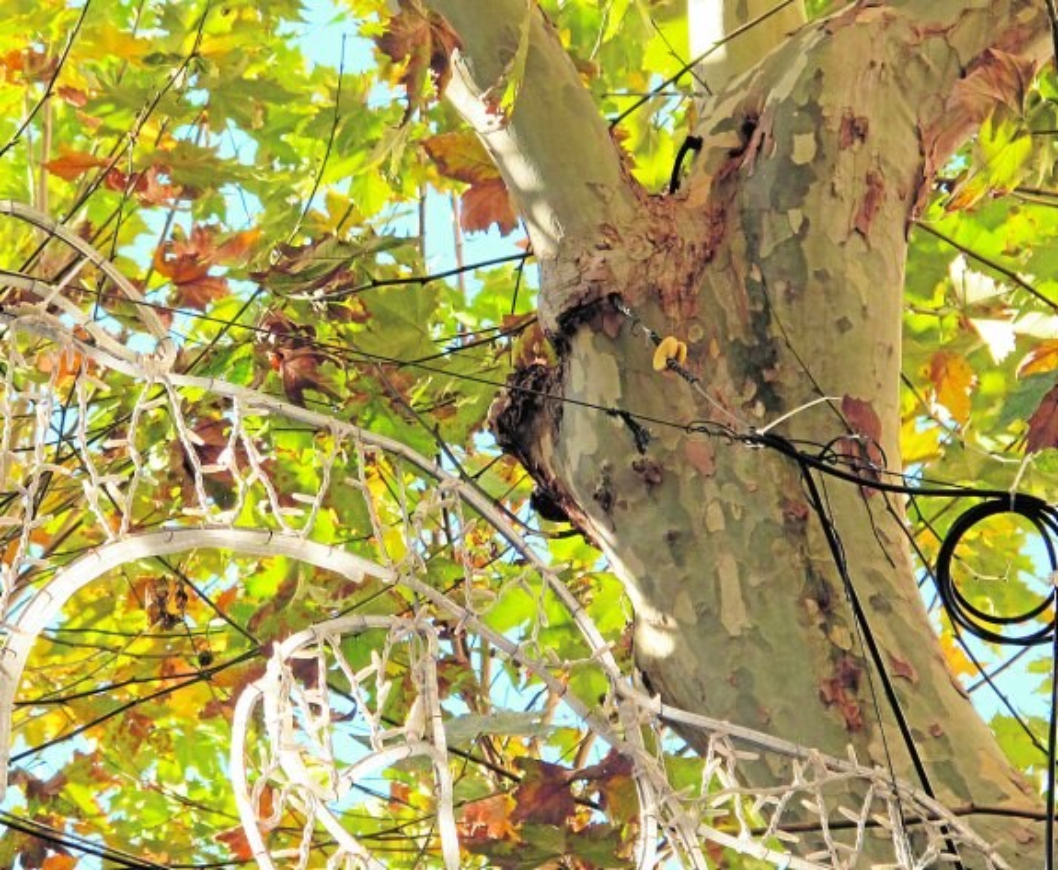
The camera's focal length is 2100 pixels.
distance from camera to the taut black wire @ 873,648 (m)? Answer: approx. 1.98 m
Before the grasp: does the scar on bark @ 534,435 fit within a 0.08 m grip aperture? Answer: yes
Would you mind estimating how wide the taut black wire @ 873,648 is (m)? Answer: approx. 0.01 m
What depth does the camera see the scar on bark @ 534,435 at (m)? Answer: approx. 2.32 m
